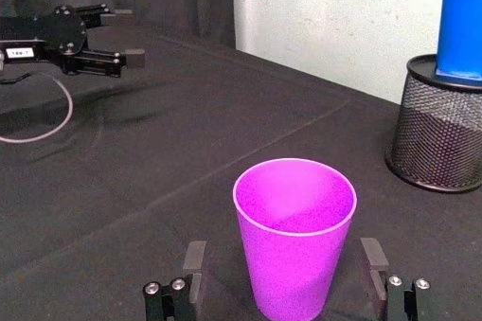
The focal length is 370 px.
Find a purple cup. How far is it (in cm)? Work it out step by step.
Pixel: (295, 203)
Edge pixels: (287, 158), (319, 312)
Size in the image = sqrt((319 - 287)^2 + (312 - 158)^2) = 157 px
Real size ≈ 9.1 cm
Distance from the camera = focal length * real size / size in the image = 370 * 9.1 / 157 = 21.4 cm
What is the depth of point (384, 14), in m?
0.737
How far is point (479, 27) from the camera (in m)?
0.282
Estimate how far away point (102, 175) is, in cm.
34.6
